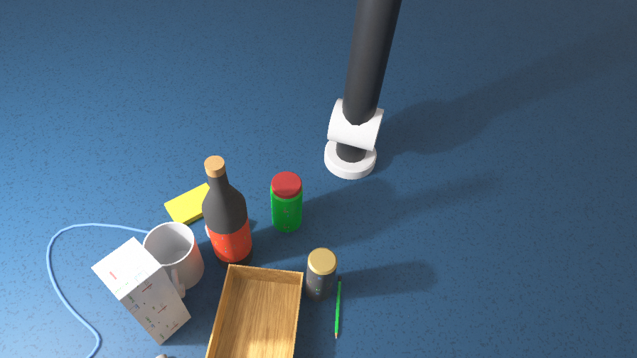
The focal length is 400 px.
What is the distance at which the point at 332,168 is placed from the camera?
3.228 ft

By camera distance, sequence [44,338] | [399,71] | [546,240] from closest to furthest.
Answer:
1. [44,338]
2. [546,240]
3. [399,71]

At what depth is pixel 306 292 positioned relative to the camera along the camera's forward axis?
2.631 ft

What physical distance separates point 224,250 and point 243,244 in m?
0.037

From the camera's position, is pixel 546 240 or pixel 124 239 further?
pixel 546 240

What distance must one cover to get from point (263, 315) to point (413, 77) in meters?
0.850

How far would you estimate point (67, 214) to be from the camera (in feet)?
2.908

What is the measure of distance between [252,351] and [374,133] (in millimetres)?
498

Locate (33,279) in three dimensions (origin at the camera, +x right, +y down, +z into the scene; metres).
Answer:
(-0.561, 0.198, 0.793)

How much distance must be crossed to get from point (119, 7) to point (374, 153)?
3.462 feet

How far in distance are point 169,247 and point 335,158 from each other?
424 mm

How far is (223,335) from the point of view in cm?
74.6

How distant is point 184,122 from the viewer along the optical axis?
1.077 metres

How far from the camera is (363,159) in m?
0.988

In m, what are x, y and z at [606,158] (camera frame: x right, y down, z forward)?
(0.777, -0.056, 1.088)

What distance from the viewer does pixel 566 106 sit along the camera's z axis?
3.964 feet

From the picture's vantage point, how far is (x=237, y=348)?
2.409ft

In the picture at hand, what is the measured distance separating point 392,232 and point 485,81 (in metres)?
0.659

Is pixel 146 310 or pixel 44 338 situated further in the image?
pixel 44 338

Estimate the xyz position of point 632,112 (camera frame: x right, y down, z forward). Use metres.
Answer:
(0.941, -0.199, 1.210)

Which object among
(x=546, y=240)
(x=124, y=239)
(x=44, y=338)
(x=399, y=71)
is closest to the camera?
(x=44, y=338)

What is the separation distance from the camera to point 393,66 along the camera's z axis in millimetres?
1280

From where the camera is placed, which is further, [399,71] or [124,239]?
[399,71]
